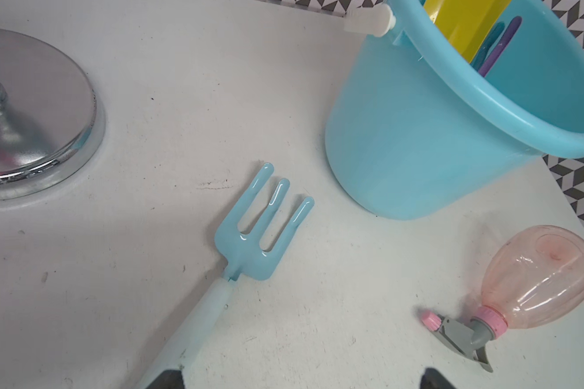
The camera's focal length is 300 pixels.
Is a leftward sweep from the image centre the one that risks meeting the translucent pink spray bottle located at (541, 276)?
No.

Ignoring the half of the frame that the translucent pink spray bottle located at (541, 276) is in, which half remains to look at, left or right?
Left.

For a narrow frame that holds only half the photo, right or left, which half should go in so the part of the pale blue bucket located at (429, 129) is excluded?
Left.

